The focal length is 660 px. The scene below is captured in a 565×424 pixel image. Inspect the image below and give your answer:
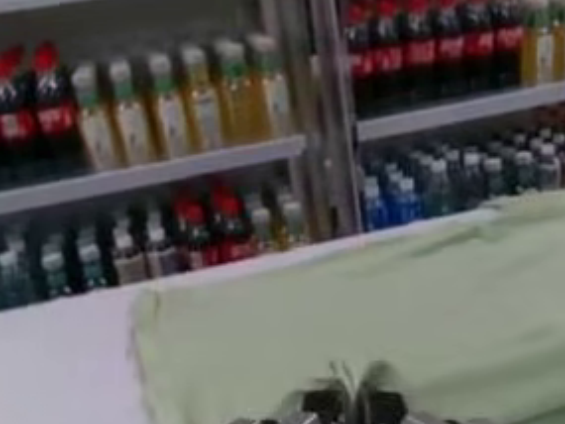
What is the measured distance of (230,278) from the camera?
539mm

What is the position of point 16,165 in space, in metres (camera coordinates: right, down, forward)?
(-0.514, -0.088, 1.298)

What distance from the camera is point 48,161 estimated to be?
131.1 cm

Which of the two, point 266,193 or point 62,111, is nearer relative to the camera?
point 62,111

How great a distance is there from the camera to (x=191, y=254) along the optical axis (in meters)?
1.383

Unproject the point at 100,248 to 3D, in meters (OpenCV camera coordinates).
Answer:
(-0.390, 0.081, 1.423)

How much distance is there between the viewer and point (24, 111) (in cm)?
126.6

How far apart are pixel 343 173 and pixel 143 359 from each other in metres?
0.907

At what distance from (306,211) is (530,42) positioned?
624 millimetres

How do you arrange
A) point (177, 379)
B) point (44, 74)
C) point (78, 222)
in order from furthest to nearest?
point (78, 222)
point (44, 74)
point (177, 379)

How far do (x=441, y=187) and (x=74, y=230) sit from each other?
2.748 ft

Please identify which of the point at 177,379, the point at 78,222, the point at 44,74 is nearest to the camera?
the point at 177,379

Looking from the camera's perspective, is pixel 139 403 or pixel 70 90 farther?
pixel 70 90

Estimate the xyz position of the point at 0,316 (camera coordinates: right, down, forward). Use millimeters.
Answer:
(-227, 85, 535)

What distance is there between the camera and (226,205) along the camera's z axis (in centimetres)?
140.0

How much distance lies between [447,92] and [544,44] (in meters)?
0.244

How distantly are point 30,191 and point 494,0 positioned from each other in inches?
41.09

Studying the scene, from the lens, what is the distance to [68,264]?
138.6 centimetres

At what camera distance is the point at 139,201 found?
1577mm

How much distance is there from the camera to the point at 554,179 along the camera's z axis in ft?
4.926

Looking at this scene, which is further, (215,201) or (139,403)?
(215,201)

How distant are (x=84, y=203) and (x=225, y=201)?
36.8 cm

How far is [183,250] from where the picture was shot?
138.6cm
